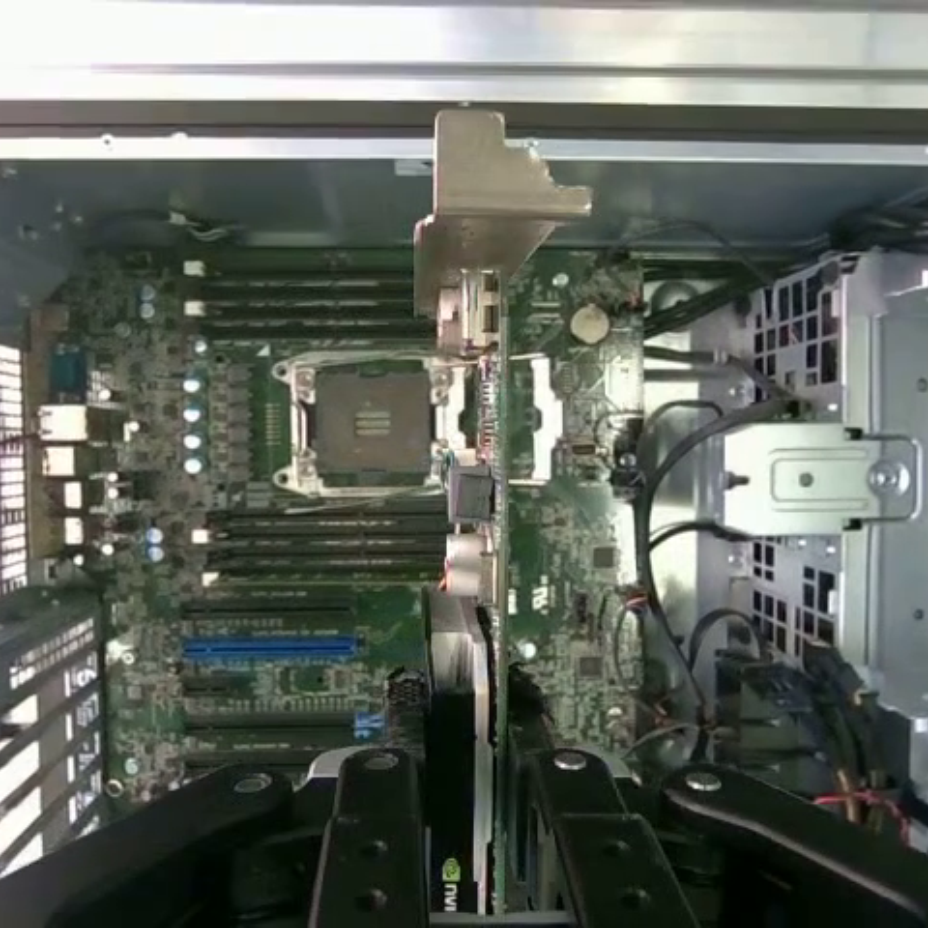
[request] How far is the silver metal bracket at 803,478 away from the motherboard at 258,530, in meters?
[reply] ~0.260 m.
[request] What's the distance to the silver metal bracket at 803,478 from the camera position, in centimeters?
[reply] ~32.5 cm.
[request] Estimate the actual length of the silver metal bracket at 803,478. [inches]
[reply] ~3.3 in.
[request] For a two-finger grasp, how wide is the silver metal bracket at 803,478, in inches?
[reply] ~1.8 in.
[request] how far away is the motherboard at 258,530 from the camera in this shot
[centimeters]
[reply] ~39.5 cm.
